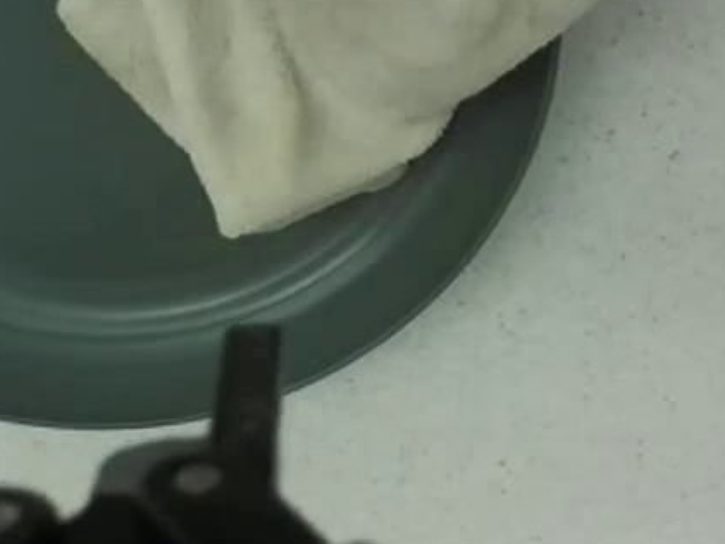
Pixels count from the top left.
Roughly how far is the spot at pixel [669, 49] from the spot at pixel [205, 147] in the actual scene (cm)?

Somewhere around 15cm.

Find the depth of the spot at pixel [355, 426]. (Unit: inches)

Maybe 18in.

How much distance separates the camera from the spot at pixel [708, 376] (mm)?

Looks like 477mm.

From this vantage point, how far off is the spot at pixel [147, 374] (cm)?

Approximately 42cm.

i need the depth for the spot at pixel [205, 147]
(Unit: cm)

Roughly 35cm.

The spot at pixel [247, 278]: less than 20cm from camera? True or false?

False

